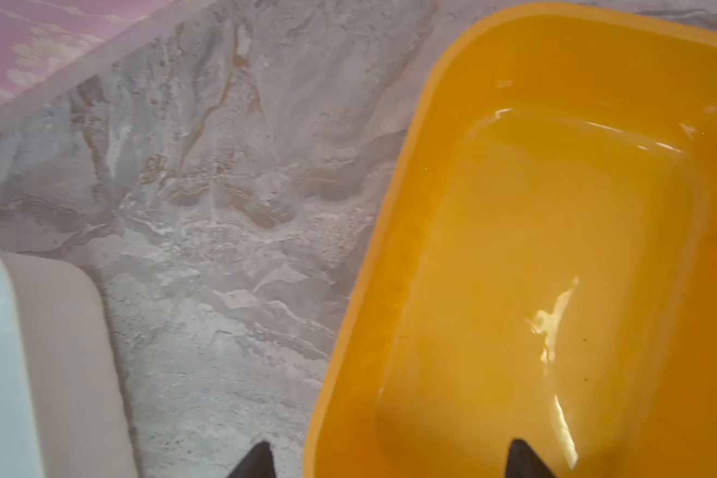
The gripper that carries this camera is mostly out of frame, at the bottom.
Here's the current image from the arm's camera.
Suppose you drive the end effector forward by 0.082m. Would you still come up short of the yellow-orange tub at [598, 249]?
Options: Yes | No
Yes
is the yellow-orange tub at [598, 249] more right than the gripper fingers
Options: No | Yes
Yes
